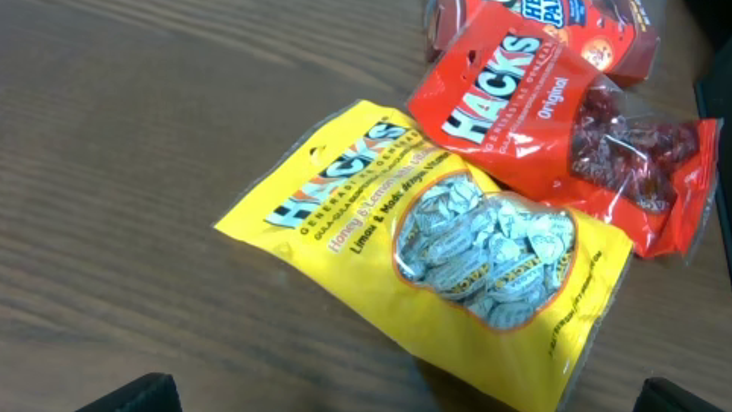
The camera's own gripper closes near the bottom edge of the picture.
Quick check: fingertips to the yellow bag at (479, 272), along the approach axis, how far? Use cm. Reply in plain English. Answer: That'd be 9.1 cm.
The yellow bag at (479, 272) sideways from the fingers: how far? Use cm. Reply in plain English. Answer: Roughly 3.0 cm right.
